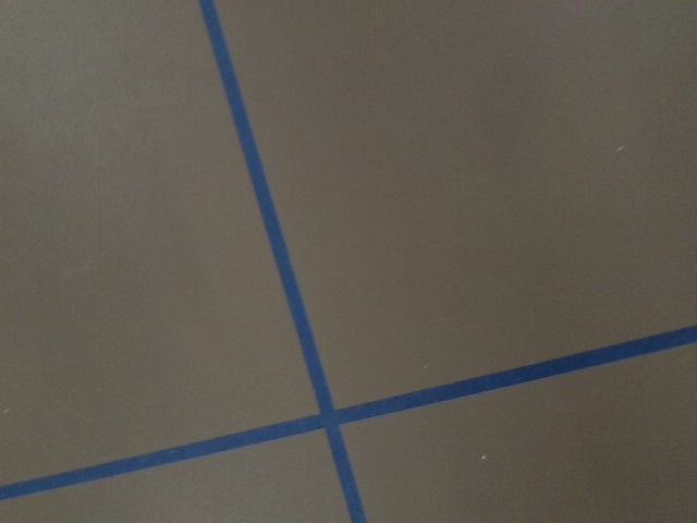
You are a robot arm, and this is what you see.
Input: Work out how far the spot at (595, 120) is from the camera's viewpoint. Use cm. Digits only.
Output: 30.6
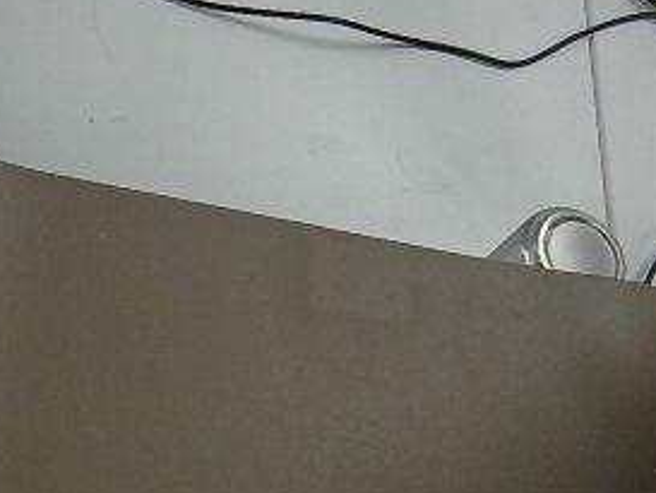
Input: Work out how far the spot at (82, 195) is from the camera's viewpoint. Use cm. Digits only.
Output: 38.0
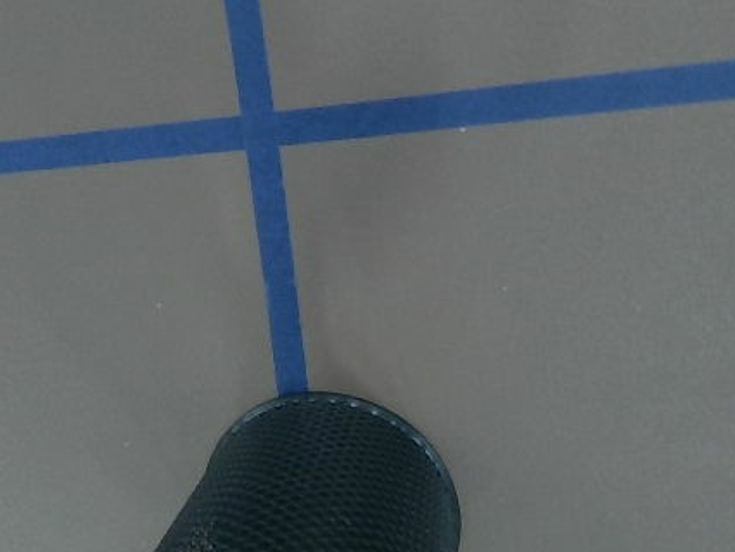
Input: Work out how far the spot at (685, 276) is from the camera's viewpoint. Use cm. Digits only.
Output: 22.6
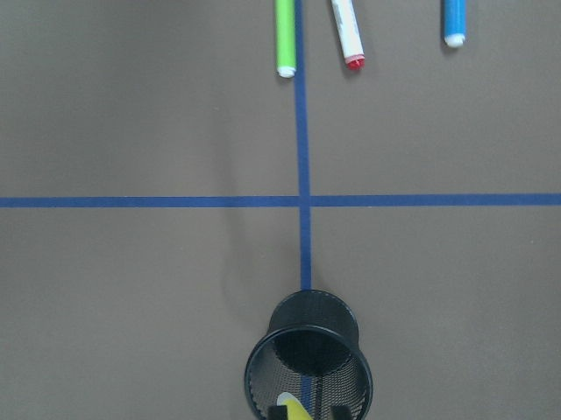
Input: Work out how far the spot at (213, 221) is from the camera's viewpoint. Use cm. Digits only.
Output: 37.9
